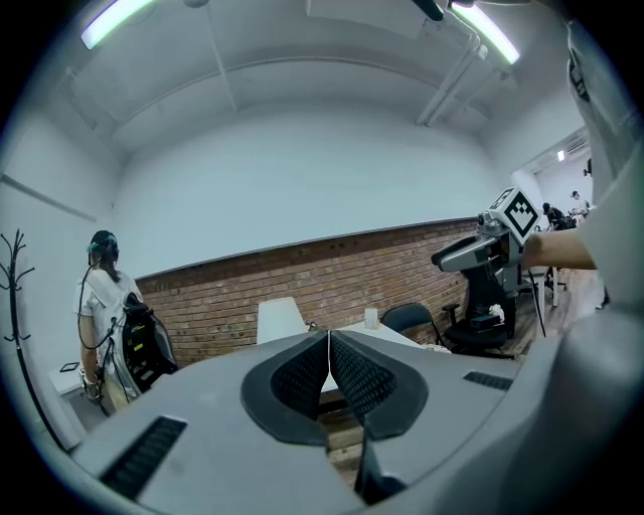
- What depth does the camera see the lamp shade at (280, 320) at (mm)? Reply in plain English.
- The lamp shade at (280, 320) sits 540mm from the camera.
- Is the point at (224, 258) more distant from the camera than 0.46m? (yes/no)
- Yes.
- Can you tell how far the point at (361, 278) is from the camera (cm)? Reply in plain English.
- Seen from the camera, the point at (361, 278) lies at a depth of 116.4cm.
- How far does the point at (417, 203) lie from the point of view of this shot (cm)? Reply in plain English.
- The range from the camera to the point at (417, 203) is 116.8cm.
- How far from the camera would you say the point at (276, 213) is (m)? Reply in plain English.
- The distance between the lens and the point at (276, 213) is 1.019m.
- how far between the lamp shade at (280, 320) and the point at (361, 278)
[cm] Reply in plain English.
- The lamp shade at (280, 320) and the point at (361, 278) sit about 78.0cm from each other.
